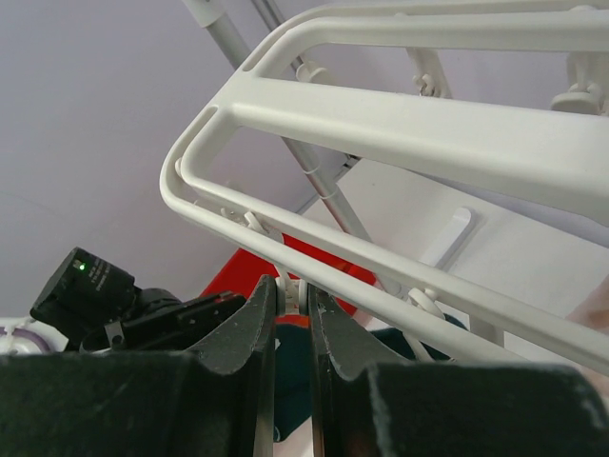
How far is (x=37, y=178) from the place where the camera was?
2.238 feet

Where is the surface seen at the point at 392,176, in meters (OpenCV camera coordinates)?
(0.182, -0.114, 0.771)

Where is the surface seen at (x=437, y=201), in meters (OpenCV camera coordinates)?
(0.237, -0.054, 0.664)

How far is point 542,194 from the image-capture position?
0.354 ft

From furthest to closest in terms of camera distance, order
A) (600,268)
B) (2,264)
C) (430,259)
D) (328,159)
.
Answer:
1. (328,159)
2. (2,264)
3. (430,259)
4. (600,268)

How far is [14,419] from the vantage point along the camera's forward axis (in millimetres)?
30

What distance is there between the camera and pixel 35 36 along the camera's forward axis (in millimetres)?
598

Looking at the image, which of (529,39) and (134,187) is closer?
(529,39)

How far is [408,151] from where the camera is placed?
0.421 feet

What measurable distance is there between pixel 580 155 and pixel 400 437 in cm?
10.3

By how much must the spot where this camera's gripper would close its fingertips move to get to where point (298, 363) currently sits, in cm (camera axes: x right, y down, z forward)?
(0.0, 5.6, 6.6)

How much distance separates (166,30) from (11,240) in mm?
492

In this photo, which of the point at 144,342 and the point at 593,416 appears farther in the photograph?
the point at 144,342

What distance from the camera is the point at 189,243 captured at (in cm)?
86.9

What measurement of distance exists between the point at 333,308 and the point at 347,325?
11mm

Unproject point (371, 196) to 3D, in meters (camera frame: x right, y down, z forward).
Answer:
(0.138, -0.072, 0.767)

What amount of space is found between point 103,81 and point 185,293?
1.640 feet

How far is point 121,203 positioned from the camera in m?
0.765

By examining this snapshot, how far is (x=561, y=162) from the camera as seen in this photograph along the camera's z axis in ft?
0.335

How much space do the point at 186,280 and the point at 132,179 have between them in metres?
0.279

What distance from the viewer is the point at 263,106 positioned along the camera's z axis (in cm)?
16.6

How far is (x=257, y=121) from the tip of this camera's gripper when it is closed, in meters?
0.076

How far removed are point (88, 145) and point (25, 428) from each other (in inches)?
31.05

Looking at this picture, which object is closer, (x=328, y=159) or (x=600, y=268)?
(x=600, y=268)

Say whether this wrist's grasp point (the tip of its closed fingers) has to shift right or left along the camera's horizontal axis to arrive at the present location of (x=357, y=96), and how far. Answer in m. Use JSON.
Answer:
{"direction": "right", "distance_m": 0.025}

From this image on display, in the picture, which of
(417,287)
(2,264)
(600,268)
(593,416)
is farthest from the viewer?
(2,264)

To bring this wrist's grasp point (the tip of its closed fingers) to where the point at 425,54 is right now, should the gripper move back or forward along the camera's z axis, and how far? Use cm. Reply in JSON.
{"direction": "forward", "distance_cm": 2.4}
